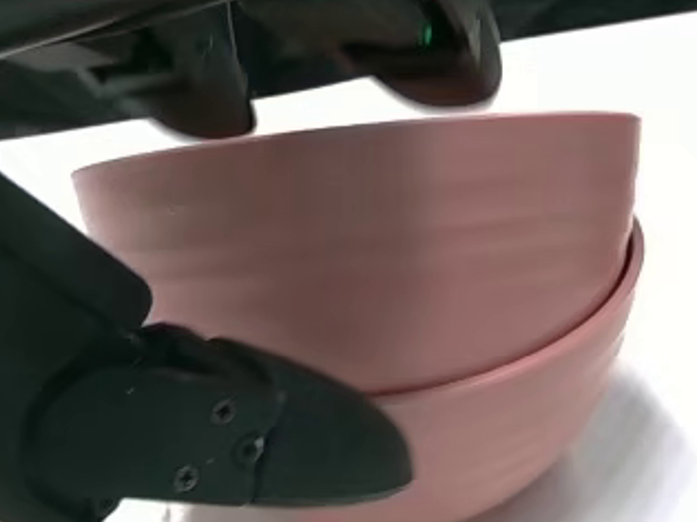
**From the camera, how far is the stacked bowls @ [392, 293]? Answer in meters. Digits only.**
0.140

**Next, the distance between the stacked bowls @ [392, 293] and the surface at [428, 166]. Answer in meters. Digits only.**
0.021

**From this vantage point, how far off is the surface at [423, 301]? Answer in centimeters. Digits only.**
14.2

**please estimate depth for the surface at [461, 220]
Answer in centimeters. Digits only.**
13.8

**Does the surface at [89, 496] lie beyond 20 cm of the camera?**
no

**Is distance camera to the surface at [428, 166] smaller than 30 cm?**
yes

